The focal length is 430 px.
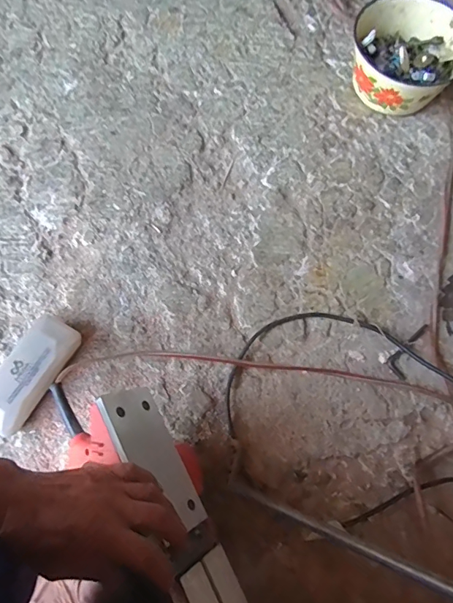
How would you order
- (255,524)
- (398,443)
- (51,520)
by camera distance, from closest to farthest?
(51,520) < (255,524) < (398,443)

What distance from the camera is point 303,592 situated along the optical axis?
486mm

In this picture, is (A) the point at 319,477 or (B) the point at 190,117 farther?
(B) the point at 190,117

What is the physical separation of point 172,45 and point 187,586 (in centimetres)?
83.0

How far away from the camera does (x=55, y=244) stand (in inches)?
25.10

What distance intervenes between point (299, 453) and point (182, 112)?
0.581 meters

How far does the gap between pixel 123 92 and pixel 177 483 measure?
2.111 ft

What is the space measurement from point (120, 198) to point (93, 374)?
11.04 inches

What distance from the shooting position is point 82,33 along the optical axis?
31.17 inches

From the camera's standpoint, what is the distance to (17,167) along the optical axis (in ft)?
2.223

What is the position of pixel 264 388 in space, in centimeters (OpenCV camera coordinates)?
(5.2, 12.2, 57.9)

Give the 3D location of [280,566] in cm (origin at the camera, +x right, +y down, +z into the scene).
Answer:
(6.6, 32.2, 49.1)

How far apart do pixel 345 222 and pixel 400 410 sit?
294 mm

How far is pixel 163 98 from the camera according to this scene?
0.761 m

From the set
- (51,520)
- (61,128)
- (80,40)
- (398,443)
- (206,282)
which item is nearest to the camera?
(51,520)

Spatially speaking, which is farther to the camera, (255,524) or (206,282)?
(206,282)

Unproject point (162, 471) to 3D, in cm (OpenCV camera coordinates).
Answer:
(-6.6, 17.7, 42.3)

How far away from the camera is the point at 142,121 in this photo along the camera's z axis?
73.4cm

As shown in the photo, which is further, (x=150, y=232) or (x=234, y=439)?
(x=150, y=232)

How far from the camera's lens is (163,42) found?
2.618 feet

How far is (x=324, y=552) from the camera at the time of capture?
0.500 metres

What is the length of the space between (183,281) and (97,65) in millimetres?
429

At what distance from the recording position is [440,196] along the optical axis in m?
0.704
